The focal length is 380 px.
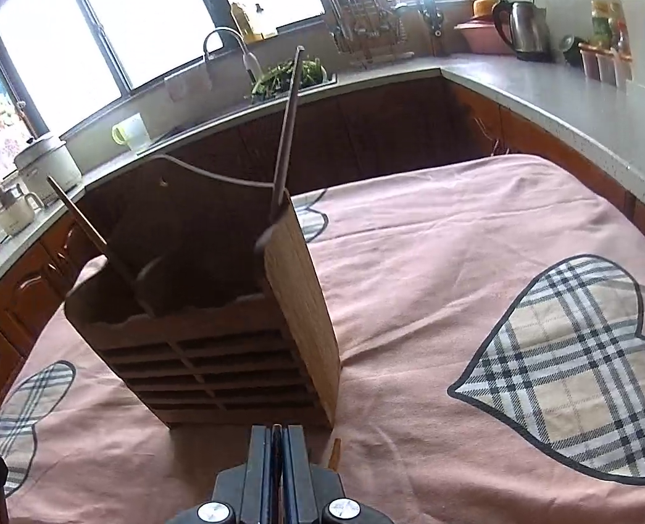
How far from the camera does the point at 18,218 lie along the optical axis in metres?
1.188

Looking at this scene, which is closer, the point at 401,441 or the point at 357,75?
the point at 401,441

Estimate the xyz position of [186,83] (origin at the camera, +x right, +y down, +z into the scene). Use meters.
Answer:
(-0.607, -0.891, 1.613)

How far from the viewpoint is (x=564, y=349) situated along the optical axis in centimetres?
22.6

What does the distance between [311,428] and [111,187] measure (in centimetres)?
144.7

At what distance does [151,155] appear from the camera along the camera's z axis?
127.5cm

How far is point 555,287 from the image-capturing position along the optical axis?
27.4 cm

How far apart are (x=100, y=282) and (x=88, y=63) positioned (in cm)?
222.6

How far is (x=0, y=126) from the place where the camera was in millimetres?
1529

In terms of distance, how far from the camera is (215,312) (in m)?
0.184

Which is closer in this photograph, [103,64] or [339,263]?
[339,263]

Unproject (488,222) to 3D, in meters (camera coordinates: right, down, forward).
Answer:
(0.177, -0.048, 0.379)

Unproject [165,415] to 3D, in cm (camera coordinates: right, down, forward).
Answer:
(-11.9, 11.4, 25.5)

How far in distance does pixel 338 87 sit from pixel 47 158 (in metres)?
1.252

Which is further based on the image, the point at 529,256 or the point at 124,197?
the point at 124,197

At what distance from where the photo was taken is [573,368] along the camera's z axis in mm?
211

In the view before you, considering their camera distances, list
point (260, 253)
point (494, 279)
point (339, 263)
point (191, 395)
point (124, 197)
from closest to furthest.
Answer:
point (260, 253)
point (191, 395)
point (494, 279)
point (339, 263)
point (124, 197)

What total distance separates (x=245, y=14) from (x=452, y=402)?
1.802 metres

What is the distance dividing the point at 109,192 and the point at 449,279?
1.442m

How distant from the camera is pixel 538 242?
329 mm

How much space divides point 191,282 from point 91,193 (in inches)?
57.75

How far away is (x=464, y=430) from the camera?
8.06 inches

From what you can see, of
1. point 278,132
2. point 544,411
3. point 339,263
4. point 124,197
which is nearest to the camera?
point 544,411
